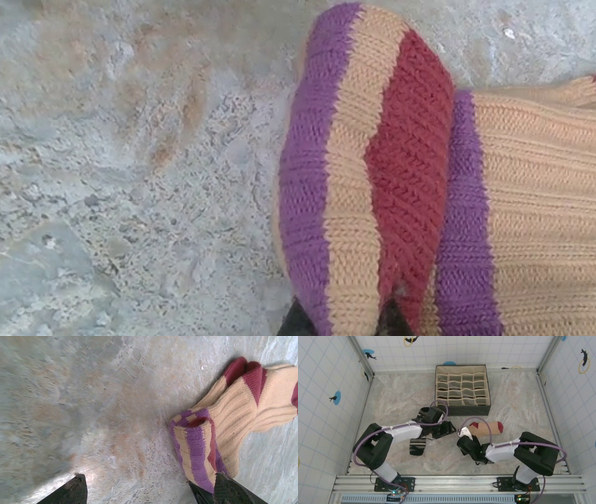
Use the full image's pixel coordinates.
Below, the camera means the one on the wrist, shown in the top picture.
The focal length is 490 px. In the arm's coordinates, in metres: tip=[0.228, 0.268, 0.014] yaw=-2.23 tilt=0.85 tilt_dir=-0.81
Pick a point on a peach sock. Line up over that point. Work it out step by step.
Peach sock: pixel (554, 252)
Where the gripper would land: (344, 319)
Offset right in the image ≈ 0.046 m
Offset up in the image ≈ 0.014 m
Image right, in the arm's axes = (cos(yaw), sin(yaw)) = (cos(-2.23), sin(-2.23)) = (-0.612, -0.790)
Image up, in the arm's axes = (-sin(yaw), cos(yaw)) = (0.790, -0.612)
Move = offset right * image right + offset up * image up = 0.046 * (-0.612, -0.790) + 0.014 * (0.790, -0.612) = (-0.017, -0.045) m
New position = tip + move = (0.228, 0.268) + (-0.017, -0.045) = (0.211, 0.223) m
Distance to move = sqrt((-0.017)^2 + (-0.045)^2) = 0.048 m
Lined up before moving (within 0.02 m)? 0.048 >= 0.02, so no
